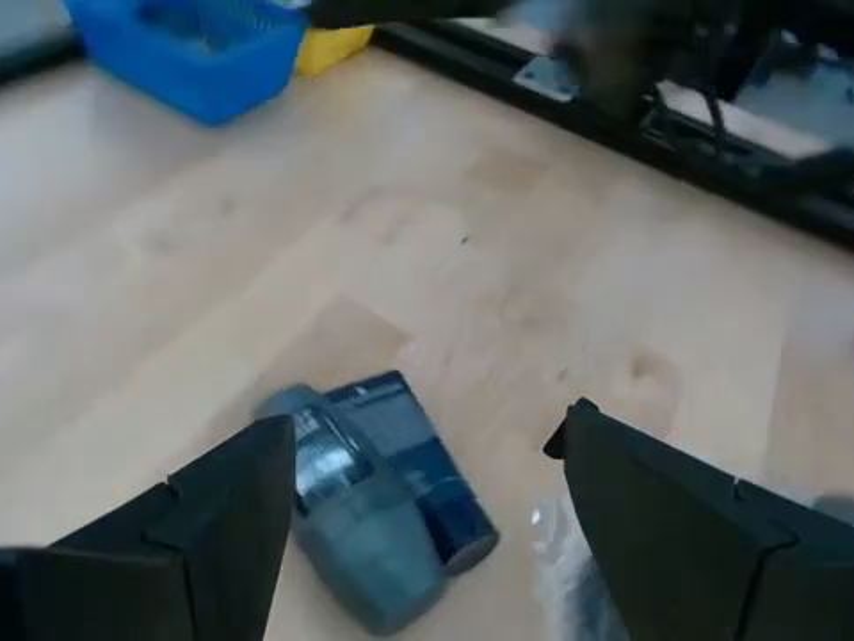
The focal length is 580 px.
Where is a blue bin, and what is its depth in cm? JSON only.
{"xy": [187, 52], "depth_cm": 36.9}
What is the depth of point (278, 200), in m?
0.371
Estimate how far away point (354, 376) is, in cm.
29.1
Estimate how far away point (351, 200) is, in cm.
38.2
